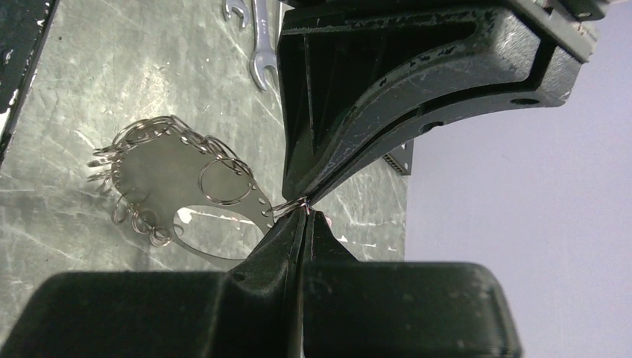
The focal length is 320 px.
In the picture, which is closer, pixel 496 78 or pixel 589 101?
pixel 496 78

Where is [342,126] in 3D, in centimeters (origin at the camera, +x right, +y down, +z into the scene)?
(0.8, -1.9, 12.1)

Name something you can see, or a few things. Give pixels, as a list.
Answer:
- keyring (223, 253)
- keys (133, 149)

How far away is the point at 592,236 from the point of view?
0.58m

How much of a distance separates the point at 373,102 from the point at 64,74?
233 millimetres

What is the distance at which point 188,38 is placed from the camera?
30.2cm

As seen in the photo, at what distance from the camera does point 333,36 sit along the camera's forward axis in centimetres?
11.8

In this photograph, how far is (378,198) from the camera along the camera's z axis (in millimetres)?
642

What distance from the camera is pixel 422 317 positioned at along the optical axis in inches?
1.20

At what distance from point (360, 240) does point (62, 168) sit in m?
0.45

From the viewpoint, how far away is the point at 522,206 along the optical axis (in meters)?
0.65

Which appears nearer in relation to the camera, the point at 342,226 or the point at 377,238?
the point at 342,226

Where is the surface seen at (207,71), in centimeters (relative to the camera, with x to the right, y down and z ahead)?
(-11.4, -10.5, 32.0)

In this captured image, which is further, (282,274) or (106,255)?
(106,255)

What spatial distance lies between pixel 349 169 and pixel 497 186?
0.65 m

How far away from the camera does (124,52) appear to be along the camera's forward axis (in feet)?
0.83

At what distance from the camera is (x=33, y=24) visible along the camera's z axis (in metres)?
0.21

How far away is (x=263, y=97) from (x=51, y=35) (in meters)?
0.20
